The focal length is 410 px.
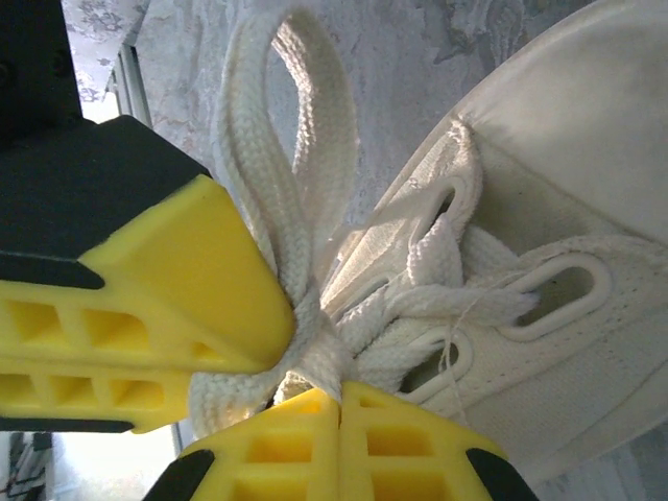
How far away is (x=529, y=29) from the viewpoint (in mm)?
144

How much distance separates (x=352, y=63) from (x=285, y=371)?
0.580 ft

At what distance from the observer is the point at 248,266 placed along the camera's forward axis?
3.17 inches

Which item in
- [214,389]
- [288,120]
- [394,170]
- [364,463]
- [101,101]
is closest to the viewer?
[364,463]

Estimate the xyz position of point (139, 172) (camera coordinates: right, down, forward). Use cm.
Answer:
(-3.8, -1.5, 7.9)

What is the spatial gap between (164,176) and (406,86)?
0.137 m

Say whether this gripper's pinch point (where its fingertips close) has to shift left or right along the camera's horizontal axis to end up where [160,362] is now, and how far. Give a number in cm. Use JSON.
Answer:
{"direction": "left", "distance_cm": 3.4}

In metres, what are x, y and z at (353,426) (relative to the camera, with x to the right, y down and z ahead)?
(0.003, 0.031, 0.071)

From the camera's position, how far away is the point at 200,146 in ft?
1.100

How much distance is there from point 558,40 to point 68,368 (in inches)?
4.89

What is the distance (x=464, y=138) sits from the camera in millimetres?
107

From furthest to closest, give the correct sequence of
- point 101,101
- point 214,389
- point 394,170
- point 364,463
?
point 101,101 → point 394,170 → point 214,389 → point 364,463

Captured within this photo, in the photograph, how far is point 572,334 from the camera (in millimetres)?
79

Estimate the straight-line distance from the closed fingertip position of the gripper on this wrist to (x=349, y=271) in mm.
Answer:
49

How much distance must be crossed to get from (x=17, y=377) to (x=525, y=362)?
104 mm

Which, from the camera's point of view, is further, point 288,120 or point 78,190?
point 288,120

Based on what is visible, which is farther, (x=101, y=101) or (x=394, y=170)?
(x=101, y=101)

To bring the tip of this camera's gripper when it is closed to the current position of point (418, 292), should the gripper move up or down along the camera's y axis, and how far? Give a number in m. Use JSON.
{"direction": "up", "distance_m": 0.026}

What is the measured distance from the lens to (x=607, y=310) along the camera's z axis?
7.6cm

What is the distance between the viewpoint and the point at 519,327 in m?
0.084

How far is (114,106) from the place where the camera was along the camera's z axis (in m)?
0.551

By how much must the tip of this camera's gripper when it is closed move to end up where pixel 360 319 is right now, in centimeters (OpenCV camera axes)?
(0.5, -1.8, 0.9)

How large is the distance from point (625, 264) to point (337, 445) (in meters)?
0.061

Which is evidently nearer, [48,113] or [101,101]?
[48,113]

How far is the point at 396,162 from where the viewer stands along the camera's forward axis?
184 mm

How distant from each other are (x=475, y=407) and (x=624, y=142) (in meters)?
0.060

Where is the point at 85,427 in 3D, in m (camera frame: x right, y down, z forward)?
(-0.055, 0.039, 0.089)
